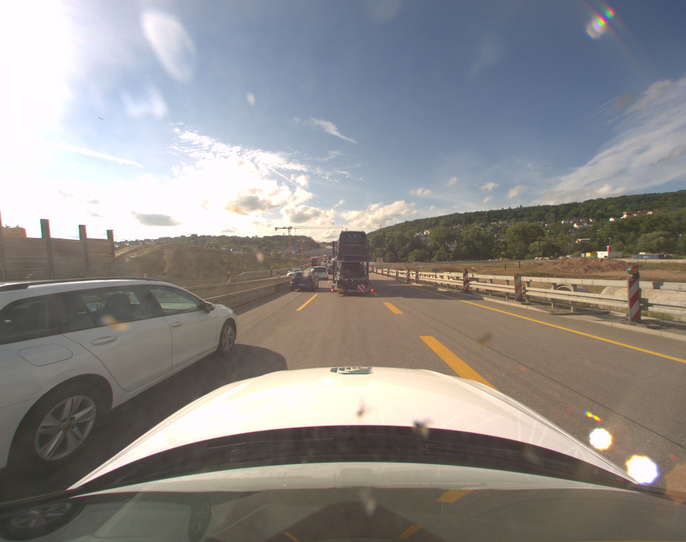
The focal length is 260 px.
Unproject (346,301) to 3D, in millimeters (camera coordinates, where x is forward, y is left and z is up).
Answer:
(12099, 50, -1509)

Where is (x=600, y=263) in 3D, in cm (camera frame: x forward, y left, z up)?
(7364, -7241, 180)

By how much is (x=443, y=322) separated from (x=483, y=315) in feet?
6.97

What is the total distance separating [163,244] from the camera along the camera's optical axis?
119 ft

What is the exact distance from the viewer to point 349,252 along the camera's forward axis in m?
15.1

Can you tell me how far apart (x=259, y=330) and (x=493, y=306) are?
29.4 ft

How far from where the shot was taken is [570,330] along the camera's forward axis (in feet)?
20.4

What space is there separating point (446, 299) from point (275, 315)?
27.3 feet

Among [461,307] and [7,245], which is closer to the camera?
[461,307]

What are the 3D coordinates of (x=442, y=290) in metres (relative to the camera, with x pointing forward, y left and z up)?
(17.19, -6.36, -1.43)

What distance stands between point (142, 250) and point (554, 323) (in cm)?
3958

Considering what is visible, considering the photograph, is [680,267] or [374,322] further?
[680,267]

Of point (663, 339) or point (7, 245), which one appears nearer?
point (663, 339)

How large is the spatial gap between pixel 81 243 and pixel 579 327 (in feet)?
121

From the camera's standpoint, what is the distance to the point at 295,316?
8.57m

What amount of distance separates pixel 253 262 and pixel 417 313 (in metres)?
58.2

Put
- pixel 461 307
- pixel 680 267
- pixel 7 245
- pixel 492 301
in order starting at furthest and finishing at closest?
pixel 680 267, pixel 7 245, pixel 492 301, pixel 461 307

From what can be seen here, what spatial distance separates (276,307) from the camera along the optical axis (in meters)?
10.8

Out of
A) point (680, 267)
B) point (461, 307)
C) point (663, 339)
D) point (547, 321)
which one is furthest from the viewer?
point (680, 267)

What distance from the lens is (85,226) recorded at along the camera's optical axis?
2530 cm

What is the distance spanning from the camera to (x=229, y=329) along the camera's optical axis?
186 inches

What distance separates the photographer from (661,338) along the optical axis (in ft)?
18.0

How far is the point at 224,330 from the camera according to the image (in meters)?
4.66
